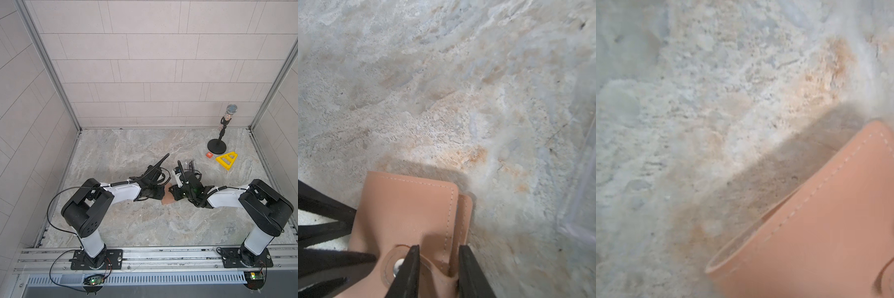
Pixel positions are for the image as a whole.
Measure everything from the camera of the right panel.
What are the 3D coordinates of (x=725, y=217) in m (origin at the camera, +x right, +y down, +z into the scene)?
(-0.005, 0.020, 0.087)

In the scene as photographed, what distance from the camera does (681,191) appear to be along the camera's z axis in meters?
0.087

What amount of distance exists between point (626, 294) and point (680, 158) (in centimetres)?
3.9

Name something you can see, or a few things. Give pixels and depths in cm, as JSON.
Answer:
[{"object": "card holder", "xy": [819, 247], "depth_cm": 7.9}]

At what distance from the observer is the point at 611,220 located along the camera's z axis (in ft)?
0.279

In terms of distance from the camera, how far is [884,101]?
0.095m

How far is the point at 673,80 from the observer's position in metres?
0.089

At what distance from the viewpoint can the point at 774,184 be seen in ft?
0.292

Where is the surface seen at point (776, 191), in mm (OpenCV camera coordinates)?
(10, 13, 89)

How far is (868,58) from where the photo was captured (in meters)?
0.095

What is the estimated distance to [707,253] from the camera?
86mm

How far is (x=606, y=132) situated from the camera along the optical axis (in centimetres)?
8.7

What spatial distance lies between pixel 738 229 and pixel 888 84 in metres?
0.072

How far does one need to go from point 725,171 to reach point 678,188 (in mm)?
14

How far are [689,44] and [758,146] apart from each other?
33 mm
